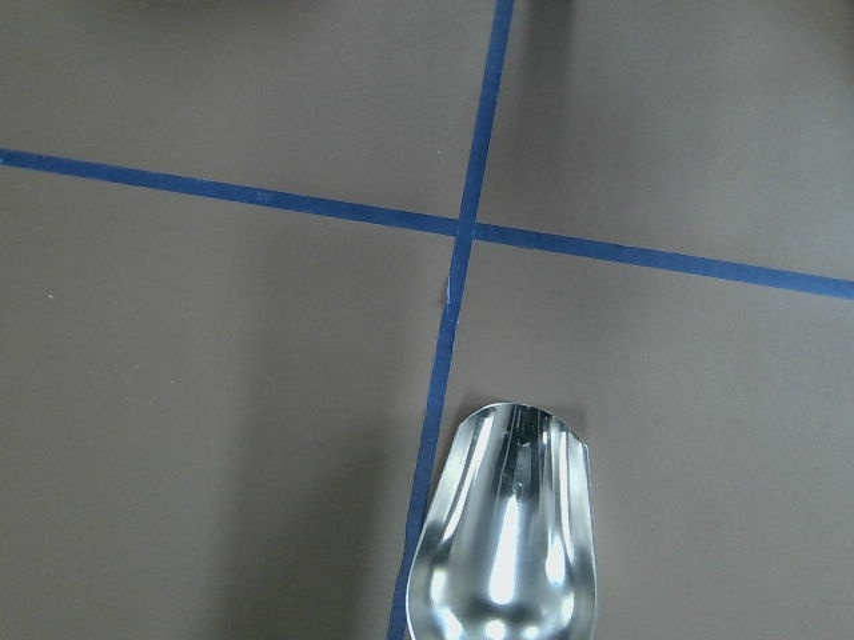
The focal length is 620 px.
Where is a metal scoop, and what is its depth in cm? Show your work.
Position in the image: (505, 559)
Edge pixels: (426, 521), (591, 521)
Size in pixels = 591 - 426 = 165 px
Real size ≈ 9.0 cm
Depth = focal length * real size / size in pixels = 620 * 9.0 / 165 = 33.8 cm
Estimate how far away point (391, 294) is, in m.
0.359
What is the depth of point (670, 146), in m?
0.347
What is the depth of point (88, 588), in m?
0.373
